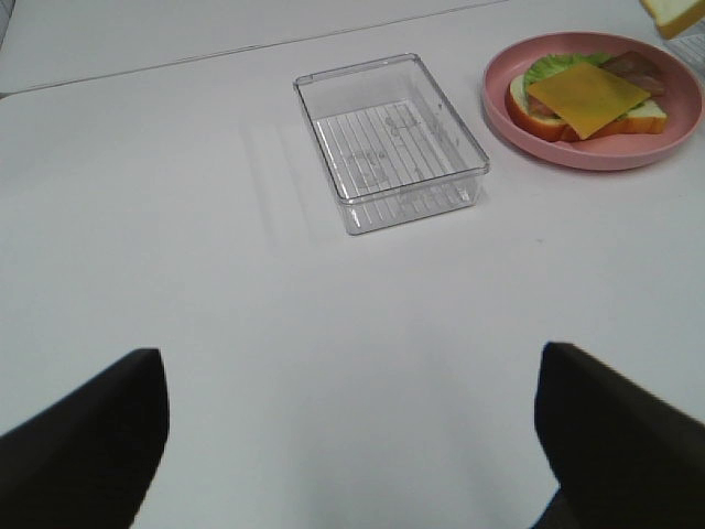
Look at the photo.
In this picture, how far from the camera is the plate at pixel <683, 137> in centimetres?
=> 49.1 centimeters
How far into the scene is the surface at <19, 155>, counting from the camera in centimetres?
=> 56.6 centimeters
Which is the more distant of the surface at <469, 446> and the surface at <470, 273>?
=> The surface at <470, 273>
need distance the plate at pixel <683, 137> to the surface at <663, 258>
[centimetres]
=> 12.7 centimeters
